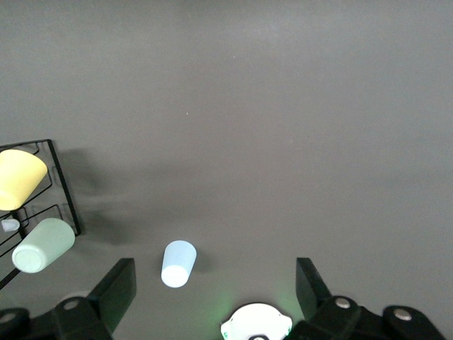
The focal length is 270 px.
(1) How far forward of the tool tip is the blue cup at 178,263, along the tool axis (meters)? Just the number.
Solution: 0.400
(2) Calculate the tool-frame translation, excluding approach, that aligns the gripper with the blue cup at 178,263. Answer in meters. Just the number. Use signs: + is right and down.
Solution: (-0.093, 0.183)
